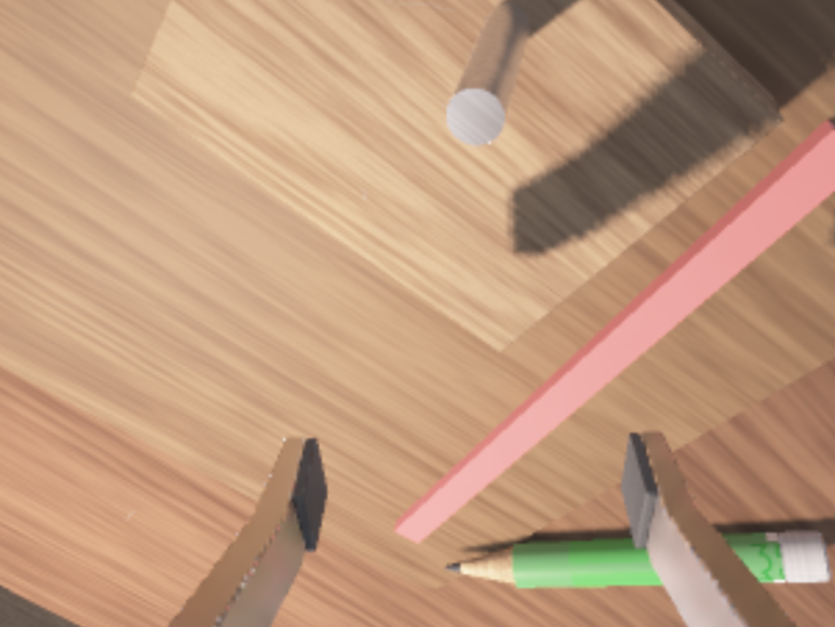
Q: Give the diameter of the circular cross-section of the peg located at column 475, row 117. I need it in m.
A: approximately 0.01 meters
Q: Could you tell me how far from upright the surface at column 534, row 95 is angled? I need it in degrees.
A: approximately 90°
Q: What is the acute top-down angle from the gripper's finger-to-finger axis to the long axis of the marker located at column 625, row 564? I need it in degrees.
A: approximately 18°
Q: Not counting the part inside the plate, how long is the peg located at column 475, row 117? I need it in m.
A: approximately 0.04 meters
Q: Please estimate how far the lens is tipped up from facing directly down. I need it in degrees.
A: approximately 41°
